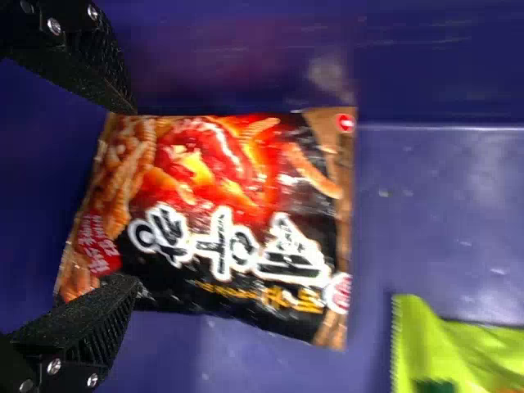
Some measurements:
For the snack bag, the width is 139 mm.
The Euclidean distance from the snack bag seen at (237, 172) to the purple crate seen at (449, 222) measures 154 mm.
